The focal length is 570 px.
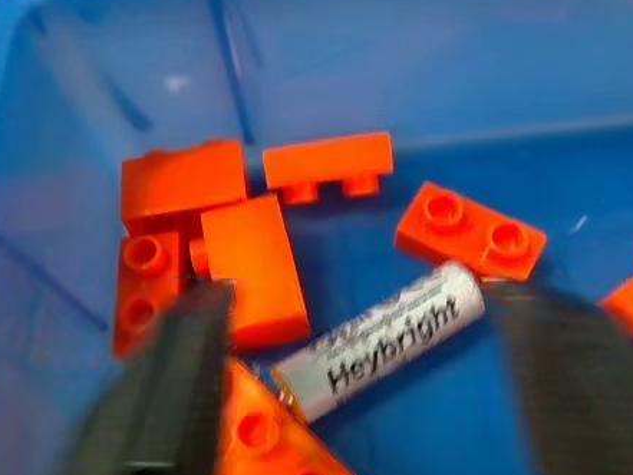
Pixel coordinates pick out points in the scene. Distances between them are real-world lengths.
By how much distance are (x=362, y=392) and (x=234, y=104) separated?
7.8cm

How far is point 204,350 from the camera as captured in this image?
0.258ft

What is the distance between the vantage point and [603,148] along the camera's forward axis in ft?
0.540

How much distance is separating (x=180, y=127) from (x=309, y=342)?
0.214 ft

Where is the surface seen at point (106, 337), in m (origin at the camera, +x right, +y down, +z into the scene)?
(-0.051, 0.025, 0.135)

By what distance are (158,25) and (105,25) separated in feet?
0.037

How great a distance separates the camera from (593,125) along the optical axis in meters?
0.166

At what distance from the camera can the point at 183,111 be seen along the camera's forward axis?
5.69 inches

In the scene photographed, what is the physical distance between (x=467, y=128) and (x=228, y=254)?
0.252ft

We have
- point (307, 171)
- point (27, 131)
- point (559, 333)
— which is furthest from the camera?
point (307, 171)

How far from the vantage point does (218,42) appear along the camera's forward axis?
5.10 inches

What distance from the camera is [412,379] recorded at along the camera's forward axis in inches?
5.18

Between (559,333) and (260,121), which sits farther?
(260,121)

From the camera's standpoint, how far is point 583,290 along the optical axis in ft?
0.472

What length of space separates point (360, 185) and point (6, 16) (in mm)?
91

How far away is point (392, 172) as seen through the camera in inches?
6.37

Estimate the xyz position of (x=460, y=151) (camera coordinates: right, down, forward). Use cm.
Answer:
(4.0, -2.4, 16.5)

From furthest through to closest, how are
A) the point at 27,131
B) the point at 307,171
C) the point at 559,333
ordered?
the point at 307,171 → the point at 27,131 → the point at 559,333

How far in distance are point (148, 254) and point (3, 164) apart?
0.153 ft

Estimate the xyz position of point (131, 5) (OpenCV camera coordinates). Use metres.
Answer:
(-0.039, -0.049, 0.119)

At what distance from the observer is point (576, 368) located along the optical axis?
2.83 inches
